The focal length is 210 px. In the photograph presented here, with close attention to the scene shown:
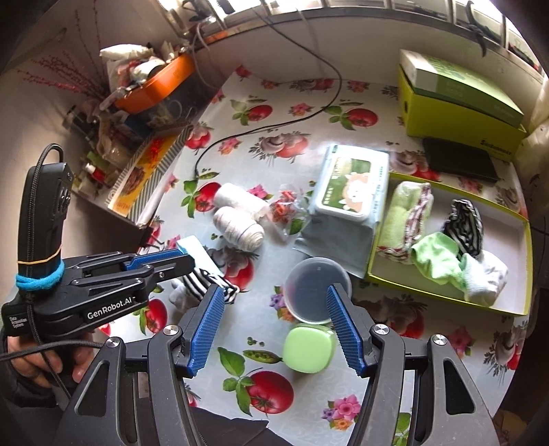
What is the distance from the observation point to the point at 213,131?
46.4 centimetres

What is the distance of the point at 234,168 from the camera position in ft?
1.313

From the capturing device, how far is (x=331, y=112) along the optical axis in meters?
0.389

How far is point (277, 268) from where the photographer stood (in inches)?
11.48

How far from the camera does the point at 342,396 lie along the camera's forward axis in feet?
0.637

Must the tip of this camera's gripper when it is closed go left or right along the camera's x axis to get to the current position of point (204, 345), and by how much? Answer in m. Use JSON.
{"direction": "left", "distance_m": 0.031}

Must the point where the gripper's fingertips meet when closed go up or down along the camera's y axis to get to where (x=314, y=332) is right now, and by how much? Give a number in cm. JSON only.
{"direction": "down", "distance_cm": 6.1}

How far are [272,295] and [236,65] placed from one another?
60.9 centimetres

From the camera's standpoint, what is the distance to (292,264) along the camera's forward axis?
287mm

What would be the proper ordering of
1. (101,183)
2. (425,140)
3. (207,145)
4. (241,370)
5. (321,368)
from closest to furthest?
1. (321,368)
2. (241,370)
3. (425,140)
4. (207,145)
5. (101,183)

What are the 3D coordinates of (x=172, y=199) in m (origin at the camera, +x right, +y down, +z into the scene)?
(-0.229, -0.075, 0.431)

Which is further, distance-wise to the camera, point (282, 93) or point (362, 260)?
point (282, 93)

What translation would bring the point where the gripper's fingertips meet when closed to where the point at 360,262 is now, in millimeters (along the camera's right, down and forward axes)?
(98, -3, 98)

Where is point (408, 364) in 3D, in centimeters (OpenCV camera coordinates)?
(5.5, 5.3, 6.1)

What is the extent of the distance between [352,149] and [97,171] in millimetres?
862

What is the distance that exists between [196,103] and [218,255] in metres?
0.554

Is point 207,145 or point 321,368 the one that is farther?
point 207,145

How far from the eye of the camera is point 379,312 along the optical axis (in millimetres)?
224

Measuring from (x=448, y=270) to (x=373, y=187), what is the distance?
13.7cm

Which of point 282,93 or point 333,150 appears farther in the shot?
point 282,93

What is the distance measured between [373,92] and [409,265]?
0.416 m

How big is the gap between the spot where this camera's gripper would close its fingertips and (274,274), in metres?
0.162

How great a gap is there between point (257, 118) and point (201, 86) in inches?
11.20

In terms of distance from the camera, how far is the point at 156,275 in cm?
14.7

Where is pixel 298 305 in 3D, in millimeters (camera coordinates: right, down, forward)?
(25, 74, 207)

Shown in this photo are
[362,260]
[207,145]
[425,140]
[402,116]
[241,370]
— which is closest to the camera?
[362,260]

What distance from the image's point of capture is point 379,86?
0.378 metres
